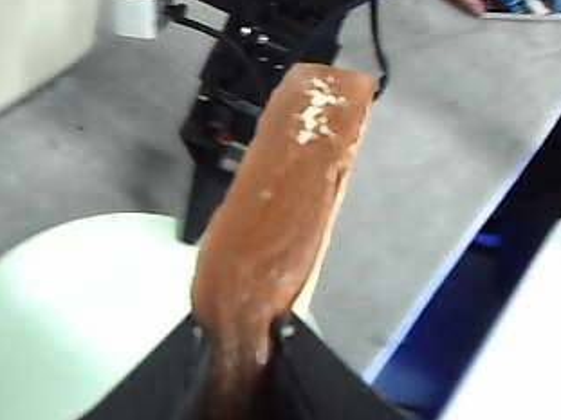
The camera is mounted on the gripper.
Measured from the camera, the bread at pixel [271, 200] is 12 cm away.
Measured from the camera, the plate at pixel [56, 334] is 45 cm away.
Measured from the camera, the spot at [368, 235] is 56 cm away.
Measured from the camera, the spot at [386, 27] is 73 cm away.
Measured from the camera, the spot at [495, 404] is 50 cm away.
Measured from the camera, the spot at [473, 168] is 64 cm away.
